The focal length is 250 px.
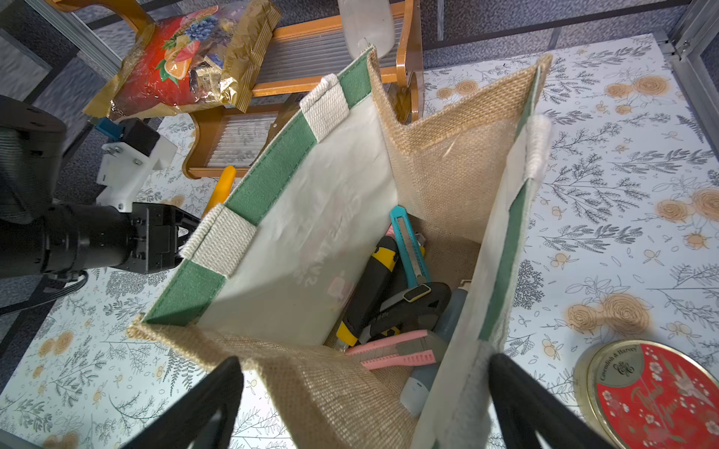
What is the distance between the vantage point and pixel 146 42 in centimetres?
40.0

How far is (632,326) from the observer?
27.6 centimetres

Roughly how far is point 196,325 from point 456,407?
0.165m

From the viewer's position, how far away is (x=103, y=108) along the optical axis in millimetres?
389

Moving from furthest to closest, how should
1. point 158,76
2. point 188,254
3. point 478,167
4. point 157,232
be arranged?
point 158,76
point 157,232
point 478,167
point 188,254

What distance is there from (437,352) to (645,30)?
64.9cm

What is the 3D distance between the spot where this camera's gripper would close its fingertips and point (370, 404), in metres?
0.086

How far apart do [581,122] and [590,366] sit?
13.41 inches

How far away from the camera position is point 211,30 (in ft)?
1.241

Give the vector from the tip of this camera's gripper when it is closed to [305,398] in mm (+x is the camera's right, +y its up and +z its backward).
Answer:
(-28, -26, -25)

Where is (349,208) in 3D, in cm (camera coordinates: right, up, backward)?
(-1.6, 1.9, -28.9)

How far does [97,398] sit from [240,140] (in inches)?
19.54

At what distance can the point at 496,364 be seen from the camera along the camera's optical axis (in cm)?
9.1

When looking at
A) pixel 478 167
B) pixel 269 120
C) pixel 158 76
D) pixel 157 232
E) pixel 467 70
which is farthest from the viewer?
pixel 269 120

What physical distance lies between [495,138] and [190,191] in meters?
0.603

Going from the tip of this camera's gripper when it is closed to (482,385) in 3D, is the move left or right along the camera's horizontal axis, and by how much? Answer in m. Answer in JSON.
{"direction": "right", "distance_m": 0.043}

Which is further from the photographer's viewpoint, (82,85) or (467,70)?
(82,85)

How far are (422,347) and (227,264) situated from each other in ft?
0.745

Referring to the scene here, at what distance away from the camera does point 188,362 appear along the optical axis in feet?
1.262

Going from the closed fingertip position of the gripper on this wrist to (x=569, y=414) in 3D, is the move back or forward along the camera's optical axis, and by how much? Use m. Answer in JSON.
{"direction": "back", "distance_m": 0.027}

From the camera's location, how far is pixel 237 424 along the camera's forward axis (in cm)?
33.0

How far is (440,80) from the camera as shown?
513 mm

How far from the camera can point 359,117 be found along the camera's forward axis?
23.7 cm

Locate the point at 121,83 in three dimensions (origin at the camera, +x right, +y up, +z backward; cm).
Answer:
(-36.8, 20.4, -38.3)

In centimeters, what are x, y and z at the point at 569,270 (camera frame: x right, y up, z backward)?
(25.7, -5.1, -31.2)

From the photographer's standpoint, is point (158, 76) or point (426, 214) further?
point (158, 76)
